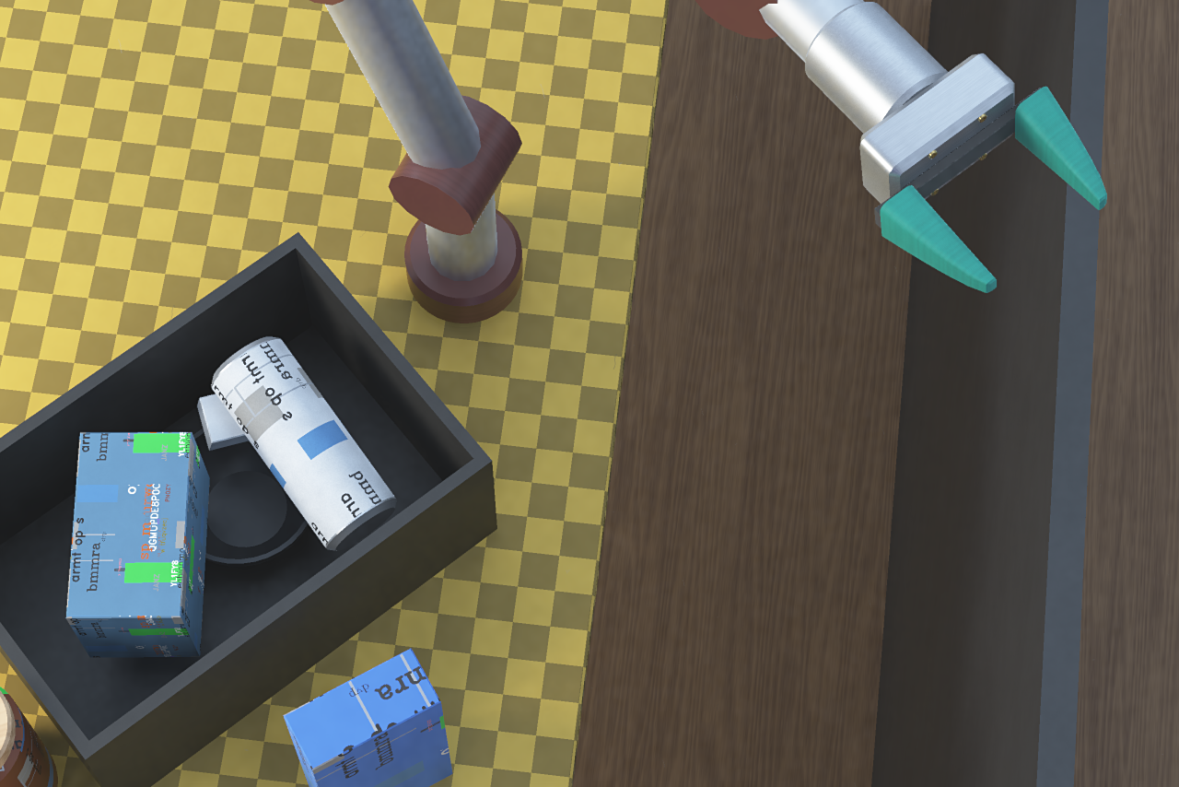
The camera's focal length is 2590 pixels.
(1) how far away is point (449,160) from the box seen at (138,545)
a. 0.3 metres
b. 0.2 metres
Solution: a.
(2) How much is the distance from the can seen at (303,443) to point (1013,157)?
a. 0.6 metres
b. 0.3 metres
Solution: a.
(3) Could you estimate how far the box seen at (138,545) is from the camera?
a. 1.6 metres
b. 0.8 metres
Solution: a.
